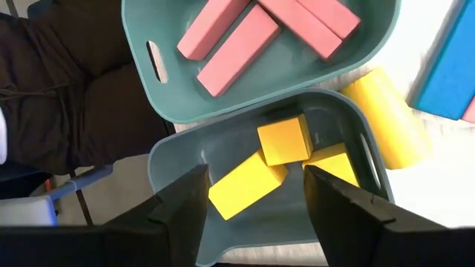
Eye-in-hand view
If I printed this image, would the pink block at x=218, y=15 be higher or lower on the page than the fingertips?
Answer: higher
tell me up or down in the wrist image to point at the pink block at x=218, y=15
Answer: up
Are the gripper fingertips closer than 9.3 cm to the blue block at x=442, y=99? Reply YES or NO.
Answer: NO
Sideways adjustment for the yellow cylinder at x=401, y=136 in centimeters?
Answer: right by 8.6 cm
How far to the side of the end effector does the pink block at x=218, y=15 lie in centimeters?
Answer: left by 2.5 cm
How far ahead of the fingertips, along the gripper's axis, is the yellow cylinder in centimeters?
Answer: 3.7 cm
